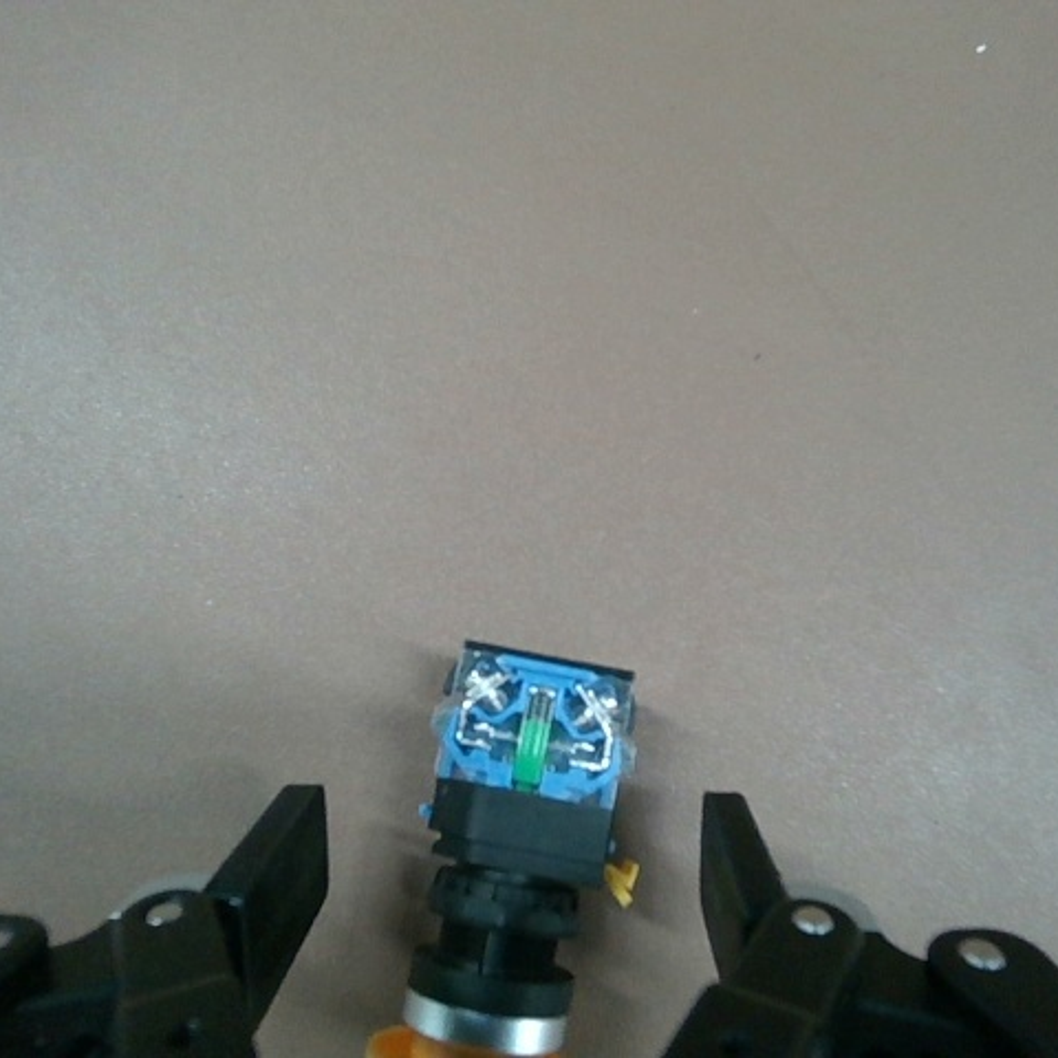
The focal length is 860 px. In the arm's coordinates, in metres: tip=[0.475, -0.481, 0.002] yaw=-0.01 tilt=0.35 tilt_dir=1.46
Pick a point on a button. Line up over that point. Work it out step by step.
Button: pixel (527, 805)
Spot straight below the gripper: (513, 861)
Offset right in the image ≈ 0.004 m
Offset up in the image ≈ 0.011 m
Image right, in the arm's axes = (cos(yaw), sin(yaw)) = (cos(-0.01), sin(-0.01)) = (1.000, -0.010)
Image up, in the arm's axes = (-sin(yaw), cos(yaw)) = (0.010, 1.000)
Move = offset right · image right + offset up · image up = 0.004 · (1.000, -0.010) + 0.011 · (0.010, 1.000) = (0.004, 0.011) m
Target = tip + move = (0.475, -0.481) + (0.004, 0.011) = (0.479, -0.470) m
Distance to move = √(0.004² + 0.011²) = 0.012 m
Lined up to begin with (within 0.02 m)? 0.012 < 0.02, so yes
